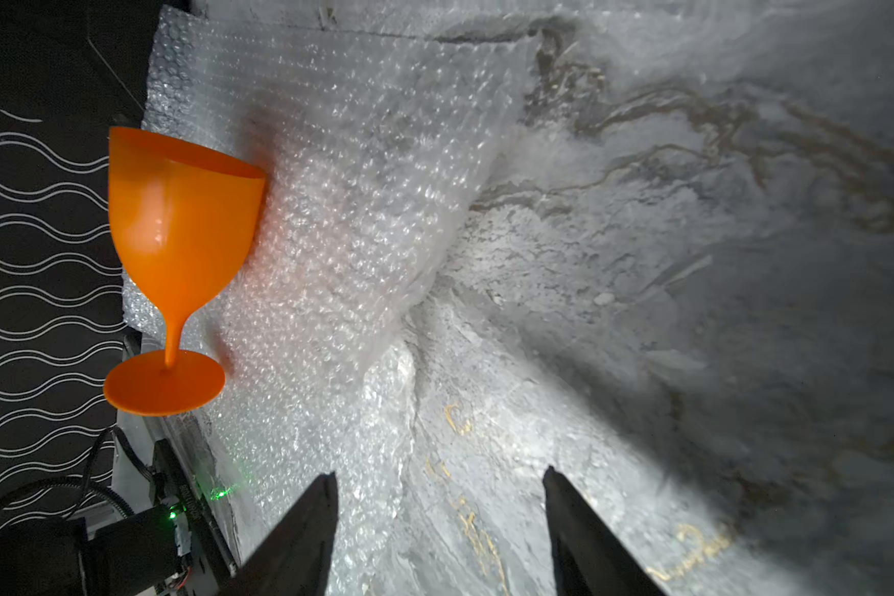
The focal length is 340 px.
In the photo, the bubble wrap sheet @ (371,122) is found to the left of the gripper.
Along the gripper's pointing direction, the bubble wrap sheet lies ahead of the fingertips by 127 mm.
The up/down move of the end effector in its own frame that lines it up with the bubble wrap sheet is 86 mm up.
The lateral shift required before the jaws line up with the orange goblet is 148 mm left.
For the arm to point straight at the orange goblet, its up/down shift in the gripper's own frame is 51 mm up.
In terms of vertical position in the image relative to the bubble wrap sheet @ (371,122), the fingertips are further down.
